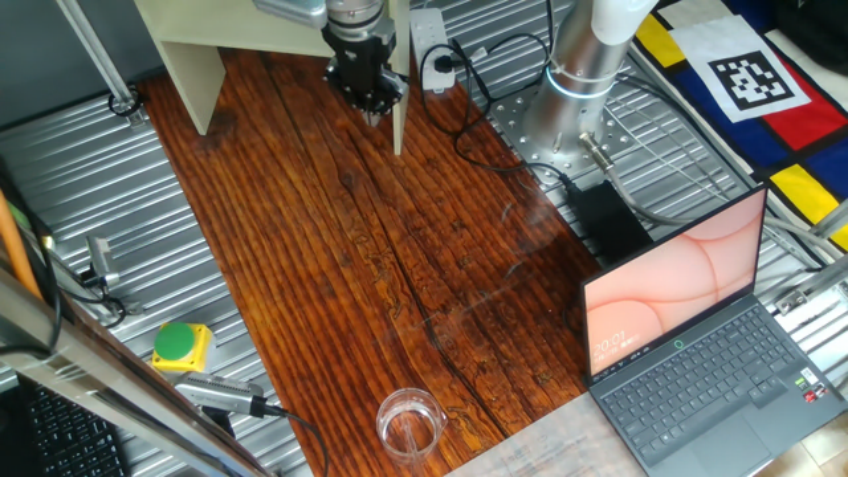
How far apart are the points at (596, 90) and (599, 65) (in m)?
0.065
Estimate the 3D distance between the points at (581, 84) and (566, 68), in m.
0.039
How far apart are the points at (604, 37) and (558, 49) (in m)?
0.097
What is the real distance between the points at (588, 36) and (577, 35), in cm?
2.3
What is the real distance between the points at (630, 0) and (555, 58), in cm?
18.3
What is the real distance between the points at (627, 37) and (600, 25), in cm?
7.1
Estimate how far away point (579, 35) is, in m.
0.975
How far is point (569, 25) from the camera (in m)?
0.989
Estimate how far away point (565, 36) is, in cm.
100.6
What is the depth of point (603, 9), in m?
0.895
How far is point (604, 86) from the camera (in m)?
1.068
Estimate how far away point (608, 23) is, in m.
0.923
